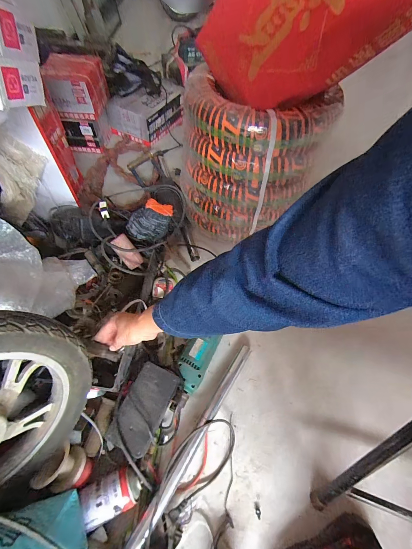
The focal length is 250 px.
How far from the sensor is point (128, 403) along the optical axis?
1.678 feet

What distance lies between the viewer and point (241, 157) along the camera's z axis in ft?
1.875

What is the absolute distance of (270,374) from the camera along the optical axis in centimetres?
63.2

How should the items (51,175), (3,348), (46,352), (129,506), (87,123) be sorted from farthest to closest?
(87,123) → (51,175) → (129,506) → (46,352) → (3,348)

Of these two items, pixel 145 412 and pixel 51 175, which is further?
pixel 51 175

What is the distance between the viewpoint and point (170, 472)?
49.1 centimetres

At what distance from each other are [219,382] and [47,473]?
1.190 feet

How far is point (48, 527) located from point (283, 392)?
0.497 meters

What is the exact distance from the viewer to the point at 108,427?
49.4cm

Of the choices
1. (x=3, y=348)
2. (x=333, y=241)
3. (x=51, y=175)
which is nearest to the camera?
(x=333, y=241)

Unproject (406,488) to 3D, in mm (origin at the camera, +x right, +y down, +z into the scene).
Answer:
(430, 459, 530)

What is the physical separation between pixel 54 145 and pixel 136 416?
2.536 feet

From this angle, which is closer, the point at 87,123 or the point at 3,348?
the point at 3,348

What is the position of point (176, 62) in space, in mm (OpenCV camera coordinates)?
(-151, -1080, 1261)

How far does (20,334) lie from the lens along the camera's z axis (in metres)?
0.318

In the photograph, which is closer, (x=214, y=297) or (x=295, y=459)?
(x=214, y=297)

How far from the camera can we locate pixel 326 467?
0.537 metres

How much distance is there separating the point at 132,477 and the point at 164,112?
1225 millimetres

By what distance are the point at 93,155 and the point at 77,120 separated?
0.146 m

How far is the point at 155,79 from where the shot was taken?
3.458 ft

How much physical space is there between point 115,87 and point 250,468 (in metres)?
1.335

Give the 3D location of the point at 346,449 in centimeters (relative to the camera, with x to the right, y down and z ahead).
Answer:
(31.5, 39.3, 55.5)

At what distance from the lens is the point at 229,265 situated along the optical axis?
296 mm
